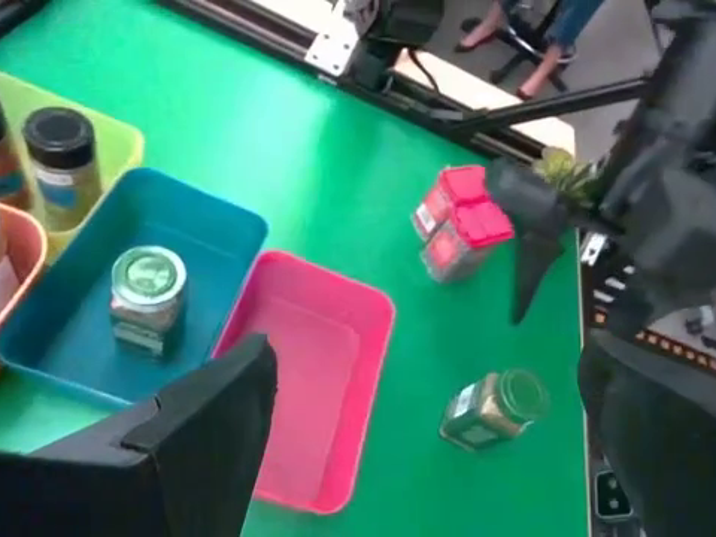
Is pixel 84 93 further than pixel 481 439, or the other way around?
pixel 84 93

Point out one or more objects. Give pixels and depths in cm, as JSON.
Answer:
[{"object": "blocks", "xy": [460, 224], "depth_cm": 48.9}, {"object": "jar", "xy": [495, 410], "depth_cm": 37.8}]

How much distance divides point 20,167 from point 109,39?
249 mm

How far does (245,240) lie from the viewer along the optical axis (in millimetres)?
452

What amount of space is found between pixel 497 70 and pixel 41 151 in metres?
2.49

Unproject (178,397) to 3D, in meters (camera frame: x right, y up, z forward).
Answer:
(-0.027, -0.020, 0.074)

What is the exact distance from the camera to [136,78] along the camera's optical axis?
553 mm

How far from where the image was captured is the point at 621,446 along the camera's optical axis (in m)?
0.09

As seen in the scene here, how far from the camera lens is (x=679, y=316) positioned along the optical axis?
1.99 metres

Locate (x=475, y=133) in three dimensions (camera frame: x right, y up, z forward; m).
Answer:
(0.166, 0.190, 0.675)

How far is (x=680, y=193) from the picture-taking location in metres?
0.23

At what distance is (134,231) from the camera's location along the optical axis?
0.45 m

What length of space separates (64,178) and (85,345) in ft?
0.43

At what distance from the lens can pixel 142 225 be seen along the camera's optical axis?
0.46 meters

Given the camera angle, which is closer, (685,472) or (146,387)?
(685,472)

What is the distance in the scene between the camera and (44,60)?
1.713ft

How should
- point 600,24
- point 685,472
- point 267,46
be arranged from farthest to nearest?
1. point 600,24
2. point 267,46
3. point 685,472

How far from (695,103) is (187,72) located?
1.744 ft
